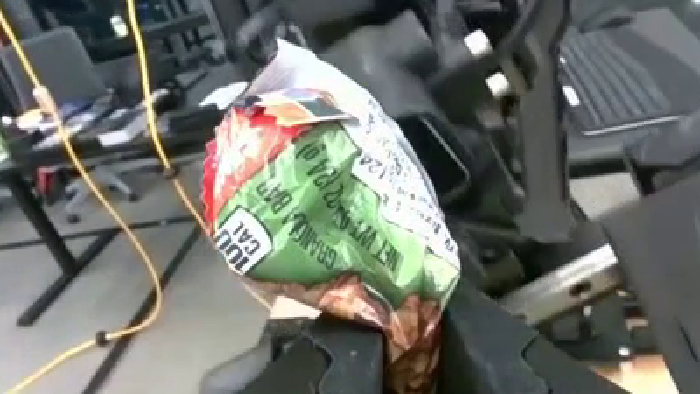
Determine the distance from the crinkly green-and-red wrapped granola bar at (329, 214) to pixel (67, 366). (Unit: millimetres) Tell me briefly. Around 2989 millimetres, point to point.
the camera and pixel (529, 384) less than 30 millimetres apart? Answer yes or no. No
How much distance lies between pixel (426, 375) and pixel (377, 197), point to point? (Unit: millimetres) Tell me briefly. About 28 millimetres.
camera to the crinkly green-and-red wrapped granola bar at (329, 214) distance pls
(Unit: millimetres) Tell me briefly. The camera is 83 millimetres from the crinkly green-and-red wrapped granola bar at (329, 214).
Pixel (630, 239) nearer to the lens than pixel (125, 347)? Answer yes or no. Yes
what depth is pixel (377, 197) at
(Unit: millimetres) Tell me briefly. 83 millimetres or so.
